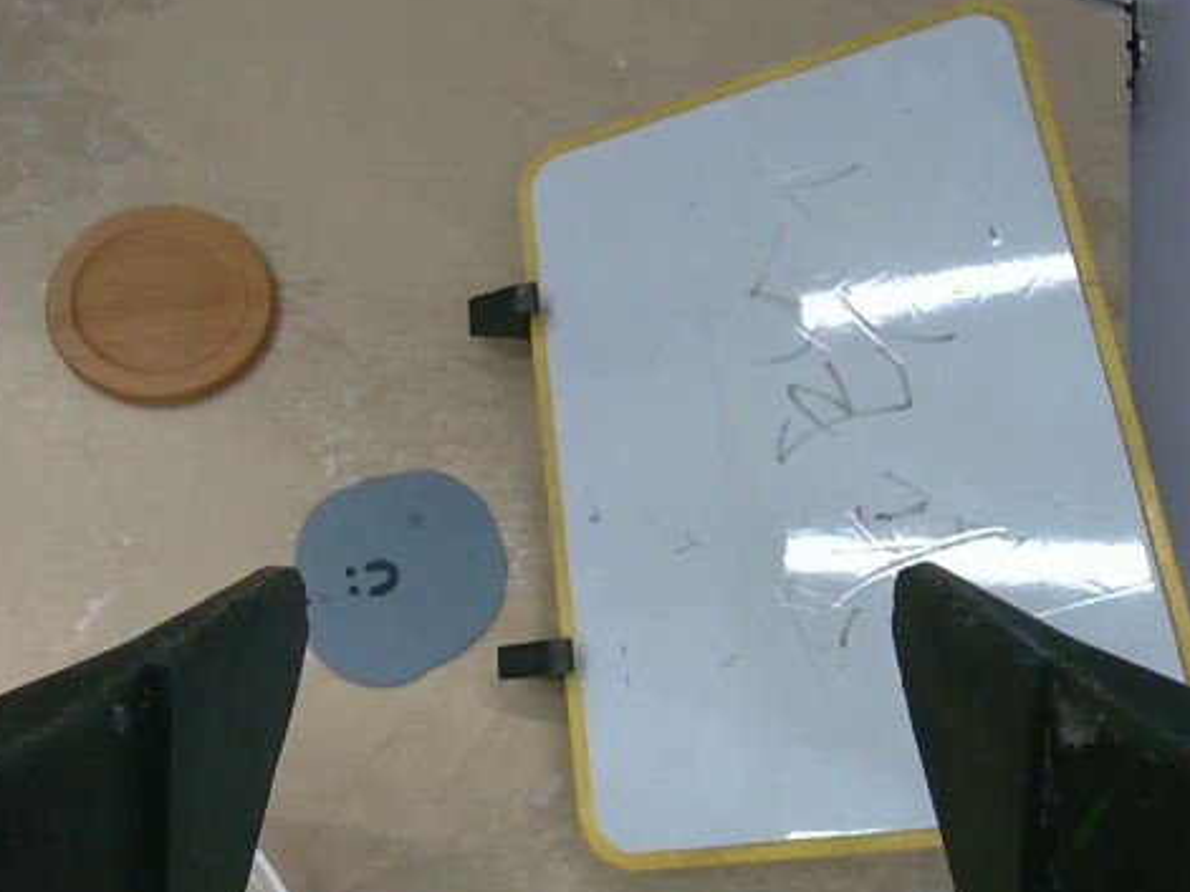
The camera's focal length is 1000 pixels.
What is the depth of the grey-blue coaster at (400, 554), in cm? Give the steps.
True span ≈ 8.2 cm
Opposite edges: (389, 478), (419, 675)
Span in the image = √((419 − 389)² + (675 − 478)²) = 199 px
Depth = focal length × true span / span in the image = 1000 × 8.2 / 199 = 41.2 cm
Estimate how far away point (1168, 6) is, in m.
0.594
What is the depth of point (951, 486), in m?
0.339
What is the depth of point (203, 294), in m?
0.417
